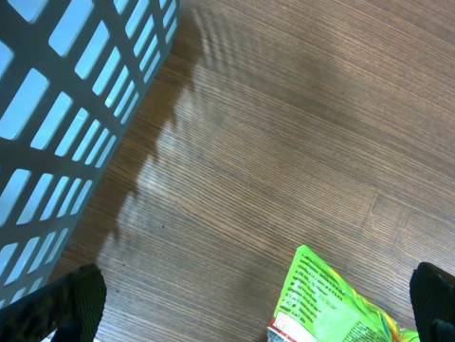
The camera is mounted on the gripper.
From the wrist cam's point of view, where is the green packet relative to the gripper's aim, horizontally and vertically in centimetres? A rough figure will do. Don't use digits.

Five centimetres right, fourteen centimetres down.

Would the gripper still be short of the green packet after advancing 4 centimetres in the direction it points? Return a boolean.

True

